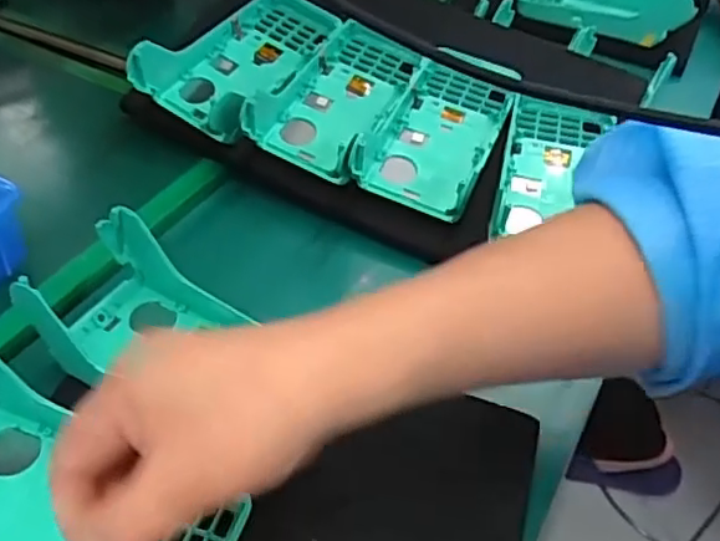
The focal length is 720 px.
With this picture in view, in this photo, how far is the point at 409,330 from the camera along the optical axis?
26.7 centimetres

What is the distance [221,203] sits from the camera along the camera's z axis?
51.1 cm

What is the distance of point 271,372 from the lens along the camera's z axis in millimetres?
254

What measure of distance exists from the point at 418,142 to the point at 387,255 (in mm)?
93

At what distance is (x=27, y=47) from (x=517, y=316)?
0.565m

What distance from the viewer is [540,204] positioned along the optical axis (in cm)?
50.8

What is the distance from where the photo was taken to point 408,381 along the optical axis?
0.873 ft

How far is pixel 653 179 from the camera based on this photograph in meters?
0.313

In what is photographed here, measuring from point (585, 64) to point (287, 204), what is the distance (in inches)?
11.08

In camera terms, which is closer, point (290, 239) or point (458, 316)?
point (458, 316)

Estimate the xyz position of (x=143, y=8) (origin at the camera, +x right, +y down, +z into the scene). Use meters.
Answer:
(-0.238, -0.289, 0.773)

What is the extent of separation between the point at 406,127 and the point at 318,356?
0.315m

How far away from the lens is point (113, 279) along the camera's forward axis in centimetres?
43.5

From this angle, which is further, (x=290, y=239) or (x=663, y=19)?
(x=663, y=19)

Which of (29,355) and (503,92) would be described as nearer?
(29,355)

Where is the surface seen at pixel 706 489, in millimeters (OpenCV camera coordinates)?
(499, 315, 1094)

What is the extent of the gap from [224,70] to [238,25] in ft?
0.146

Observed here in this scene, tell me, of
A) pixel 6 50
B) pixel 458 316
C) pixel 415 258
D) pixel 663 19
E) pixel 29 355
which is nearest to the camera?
pixel 458 316

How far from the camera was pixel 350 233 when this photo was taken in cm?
50.7

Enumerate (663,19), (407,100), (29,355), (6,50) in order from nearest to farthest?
1. (29,355)
2. (407,100)
3. (6,50)
4. (663,19)

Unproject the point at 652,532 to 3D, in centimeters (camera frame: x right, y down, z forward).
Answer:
(44.4, 39.9, 115.3)

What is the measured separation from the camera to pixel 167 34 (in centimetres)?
80.9

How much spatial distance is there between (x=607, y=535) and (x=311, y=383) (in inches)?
41.72
